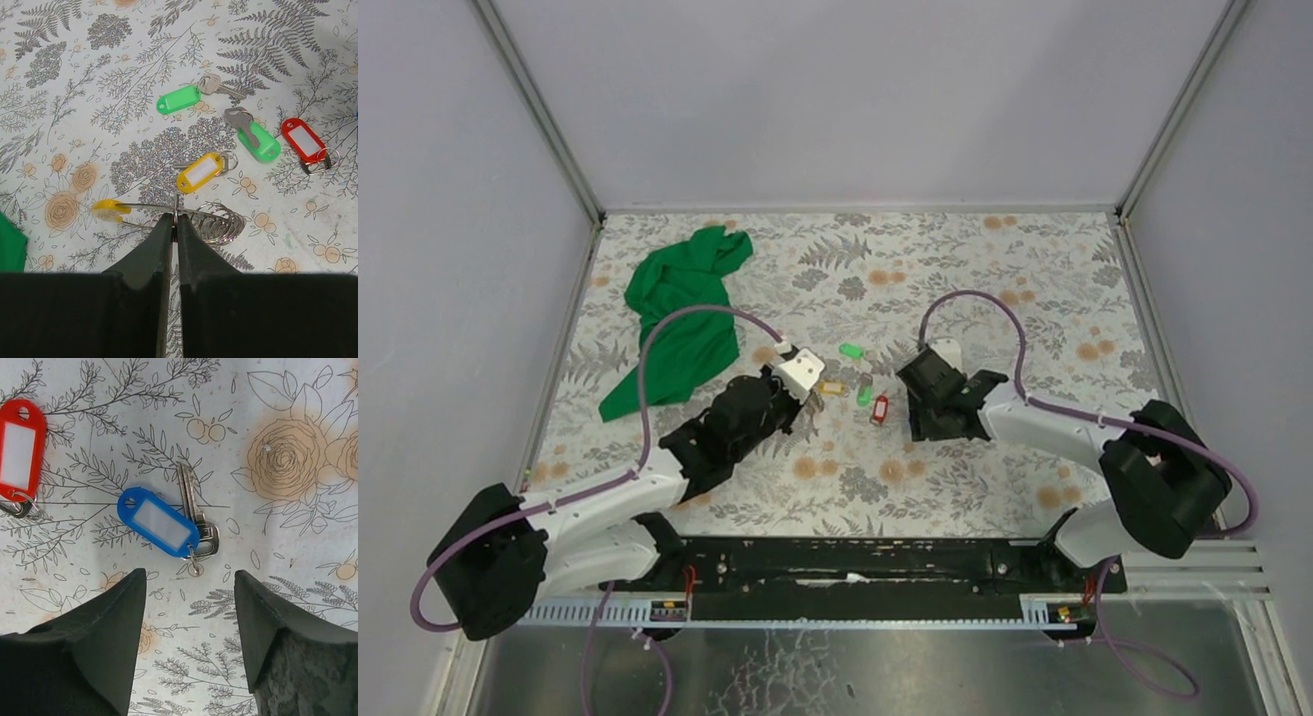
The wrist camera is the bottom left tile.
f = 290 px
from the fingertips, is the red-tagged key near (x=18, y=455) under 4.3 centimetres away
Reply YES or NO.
NO.
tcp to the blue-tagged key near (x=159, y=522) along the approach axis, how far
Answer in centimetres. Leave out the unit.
2.7
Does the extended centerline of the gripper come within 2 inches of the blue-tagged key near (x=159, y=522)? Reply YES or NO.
YES.
